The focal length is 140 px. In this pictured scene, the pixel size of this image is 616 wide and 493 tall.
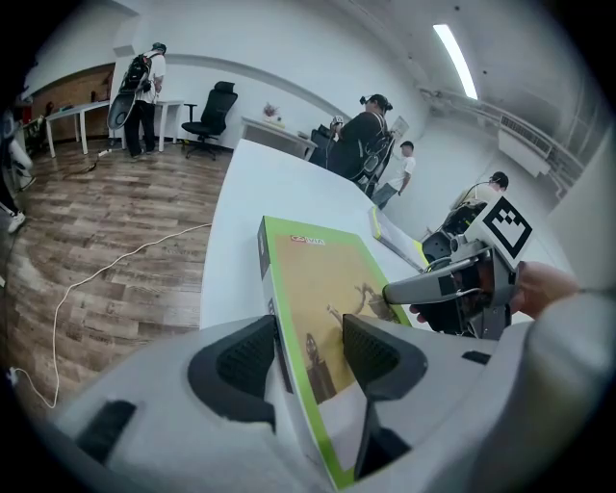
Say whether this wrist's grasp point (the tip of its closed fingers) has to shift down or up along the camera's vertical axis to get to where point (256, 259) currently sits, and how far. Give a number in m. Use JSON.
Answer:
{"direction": "up", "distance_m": 0.037}

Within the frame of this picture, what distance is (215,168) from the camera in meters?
1.639

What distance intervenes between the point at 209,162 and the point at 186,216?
4.091 ft

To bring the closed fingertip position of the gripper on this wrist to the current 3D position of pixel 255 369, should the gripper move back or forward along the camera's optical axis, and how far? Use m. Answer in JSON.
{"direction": "back", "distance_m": 0.042}

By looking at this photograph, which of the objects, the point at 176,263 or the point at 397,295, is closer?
the point at 397,295

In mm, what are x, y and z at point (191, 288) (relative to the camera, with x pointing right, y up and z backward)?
(-678, -257, -697)

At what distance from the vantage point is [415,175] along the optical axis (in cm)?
272.4

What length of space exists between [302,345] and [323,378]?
35mm

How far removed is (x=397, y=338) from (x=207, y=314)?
128mm

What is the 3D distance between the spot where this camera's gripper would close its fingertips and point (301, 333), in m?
0.023

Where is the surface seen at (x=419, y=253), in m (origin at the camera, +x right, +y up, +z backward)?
(0.387, -0.032, -0.429)

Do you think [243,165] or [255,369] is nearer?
[255,369]

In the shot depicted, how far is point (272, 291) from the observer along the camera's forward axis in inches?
4.33

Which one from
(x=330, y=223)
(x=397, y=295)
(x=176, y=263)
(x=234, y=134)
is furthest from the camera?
(x=234, y=134)

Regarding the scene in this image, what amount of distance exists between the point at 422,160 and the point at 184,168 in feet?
14.637

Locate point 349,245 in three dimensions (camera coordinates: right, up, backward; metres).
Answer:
(0.060, -0.001, -0.198)

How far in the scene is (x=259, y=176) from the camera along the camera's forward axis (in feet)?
0.965

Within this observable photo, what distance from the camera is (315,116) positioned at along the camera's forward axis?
82.85 inches

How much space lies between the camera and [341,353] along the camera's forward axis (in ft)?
0.290

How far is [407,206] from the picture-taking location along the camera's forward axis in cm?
290.4

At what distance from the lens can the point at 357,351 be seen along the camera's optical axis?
0.073m

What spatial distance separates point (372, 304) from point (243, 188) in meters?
0.262

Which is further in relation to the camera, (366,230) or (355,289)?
(366,230)

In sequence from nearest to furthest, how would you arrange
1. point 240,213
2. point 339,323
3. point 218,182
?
point 339,323, point 240,213, point 218,182

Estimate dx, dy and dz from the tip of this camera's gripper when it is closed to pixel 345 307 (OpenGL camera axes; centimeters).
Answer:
(2.3, 0.2, -0.1)

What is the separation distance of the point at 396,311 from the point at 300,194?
28.6cm

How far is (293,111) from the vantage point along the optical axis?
197.0 cm
